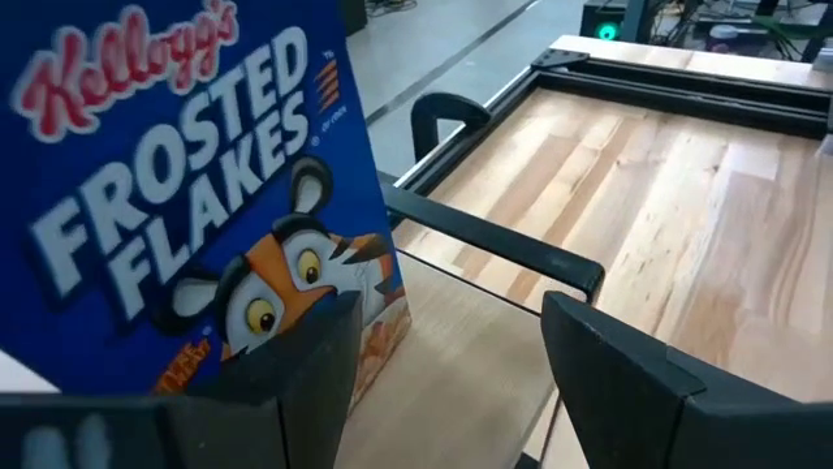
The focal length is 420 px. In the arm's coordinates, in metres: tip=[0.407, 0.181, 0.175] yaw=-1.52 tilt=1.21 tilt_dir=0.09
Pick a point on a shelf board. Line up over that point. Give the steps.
Shelf board: at (454, 325)
Spot straight below the gripper: (465, 380)
Error right in the picture ≈ -0.002 m
Error up in the picture ≈ 0.020 m
Picture right, in the arm's axes = (cos(yaw), sin(yaw)) = (cos(-1.52), sin(-1.52)) = (0.051, -0.999)
Picture up, in the arm's axes = (-sin(yaw), cos(yaw)) = (0.999, 0.051)
Move = error right × picture right + error up × picture up = -0.002 × (0.051, -0.999) + 0.020 × (0.999, 0.051) = (0.020, 0.003) m
New position = tip + move = (0.407, 0.181) + (0.020, 0.003) = (0.427, 0.184) m
Length of the move = √(0.020² + 0.003²) = 0.02022 m
Lined up to begin with (within 0.02 m)? 0.02022 ≥ 0.02, so no
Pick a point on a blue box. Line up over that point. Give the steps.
Blue box: at (195, 196)
Spot straight below the gripper: (465, 380)
Error right in the picture ≈ -0.038 m
Error up in the picture ≈ -0.017 m, ignoring height (the point only appears above the landing spot because of the viewpoint)
Picture right, in the arm's axes = (cos(yaw), sin(yaw)) = (cos(-1.52), sin(-1.52)) = (0.051, -0.999)
Picture up, in the arm's axes = (-sin(yaw), cos(yaw)) = (0.999, 0.051)
Move = error right × picture right + error up × picture up = -0.038 × (0.051, -0.999) + (-0.017) × (0.999, 0.051) = (-0.019, 0.037) m
New position = tip + move = (0.407, 0.181) + (-0.019, 0.037) = (0.388, 0.218) m
Length of the move = √((-0.019)² + 0.037²) = 0.042 m
Lined up to begin with (within 0.02 m)? 0.042 ≥ 0.02, so no
